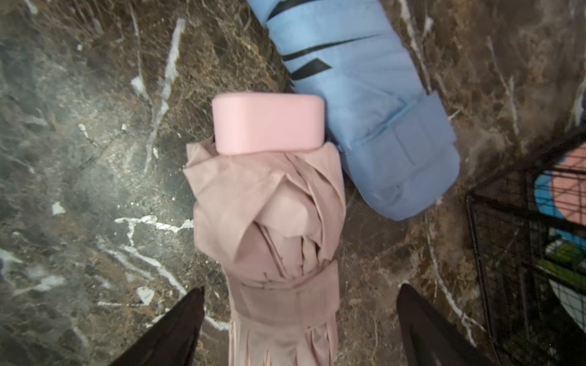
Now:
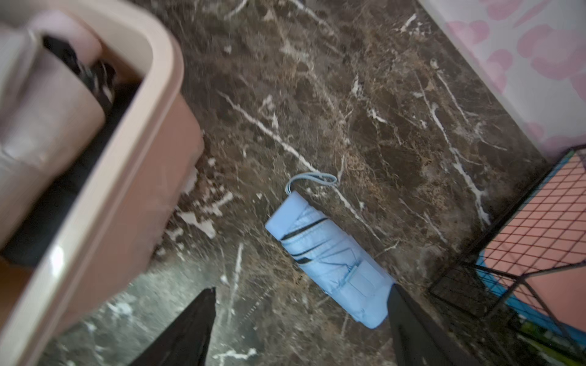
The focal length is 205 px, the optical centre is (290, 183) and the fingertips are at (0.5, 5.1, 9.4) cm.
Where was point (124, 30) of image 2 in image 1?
out of view
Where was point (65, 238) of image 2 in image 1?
out of view
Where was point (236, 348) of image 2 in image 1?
[159, 214]
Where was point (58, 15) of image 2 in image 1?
out of view
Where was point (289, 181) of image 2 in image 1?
out of view
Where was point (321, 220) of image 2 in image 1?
out of view
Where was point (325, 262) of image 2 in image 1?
[359, 77]
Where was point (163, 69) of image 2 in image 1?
out of view
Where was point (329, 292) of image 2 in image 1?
[344, 146]
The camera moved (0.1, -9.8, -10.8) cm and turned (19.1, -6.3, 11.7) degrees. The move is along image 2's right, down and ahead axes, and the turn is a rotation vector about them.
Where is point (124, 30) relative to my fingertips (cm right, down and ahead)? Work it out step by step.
In image 1: out of view, so can't triangulate
Depth by eye ≈ 14.9 cm
Right of the camera ≈ -12.1 cm
Down from the camera ≈ -10.4 cm
From the fingertips = (right, down, depth) - fingertips = (-12.1, -10.4, 14.9) - (0.5, 5.1, 9.4) = (-12.6, -15.5, 5.5) cm
Would the fingertips close on that exact spot? no
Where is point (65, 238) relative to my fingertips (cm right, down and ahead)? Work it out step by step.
In image 1: out of view, so can't triangulate
Depth by eye ≈ 10.6 cm
Right of the camera ≈ -11.7 cm
Down from the camera ≈ 2.6 cm
From the fingertips = (right, down, depth) - fingertips = (-11.7, 2.6, 10.6) - (0.5, 5.1, 9.4) = (-12.2, -2.5, 1.2) cm
Would the fingertips close on that exact spot? no
